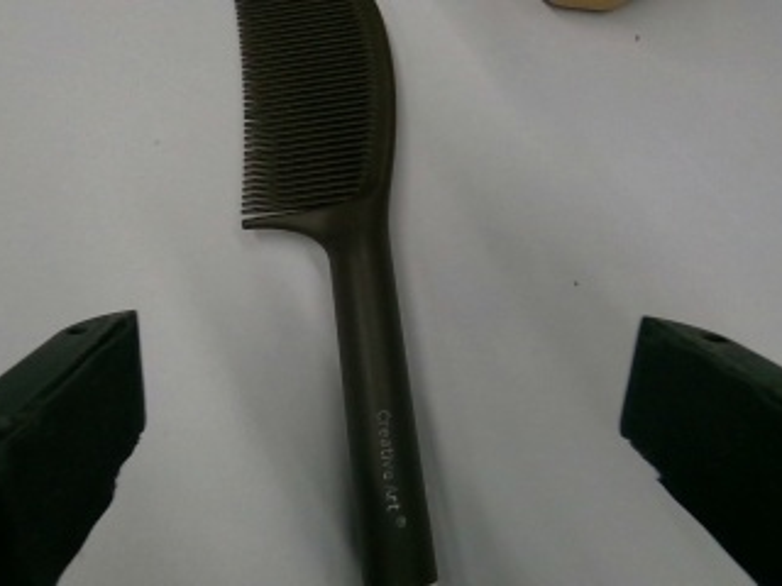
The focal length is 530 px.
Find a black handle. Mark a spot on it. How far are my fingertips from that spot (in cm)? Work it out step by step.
Where the fingertips would meet: pixel (371, 323), depth ≈ 11.2 cm
Black handle: pixel (397, 543), depth ≈ 13.5 cm
Ahead = object depth - fingertip depth = 13.5 - 11.2 = 2.3 cm
Right of the fingertips ≈ 0.8 cm
Down from the fingertips ≈ 5.7 cm
Total distance = √(ahead² + right² + down²) = √(2.3² + 0.8² + 5.7²) = 6.2 cm
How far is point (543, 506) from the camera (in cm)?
15.0
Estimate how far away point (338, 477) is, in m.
0.153
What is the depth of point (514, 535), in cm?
14.8
